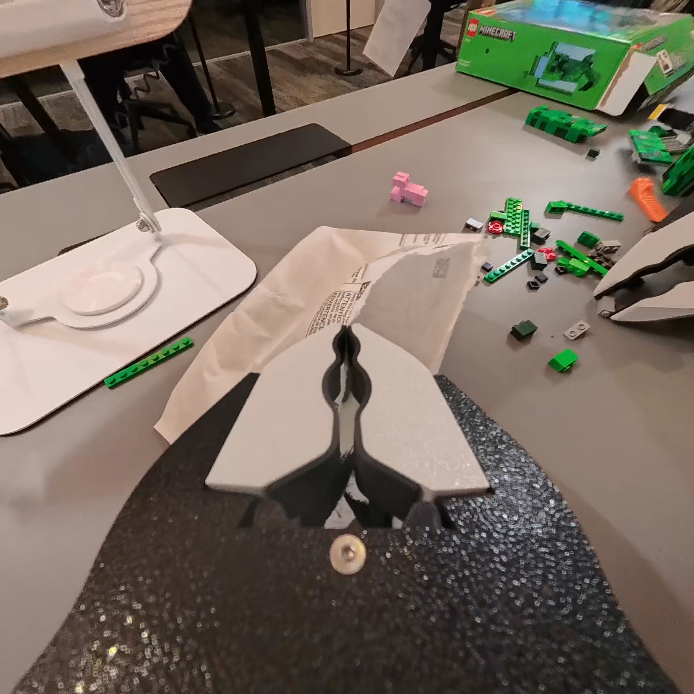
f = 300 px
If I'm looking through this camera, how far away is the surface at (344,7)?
About 125 in
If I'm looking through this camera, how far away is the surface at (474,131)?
About 17 in
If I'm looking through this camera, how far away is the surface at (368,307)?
About 5 in
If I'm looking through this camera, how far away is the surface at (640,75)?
About 16 in
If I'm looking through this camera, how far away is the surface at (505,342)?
About 9 in
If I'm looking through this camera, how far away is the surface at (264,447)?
About 3 in
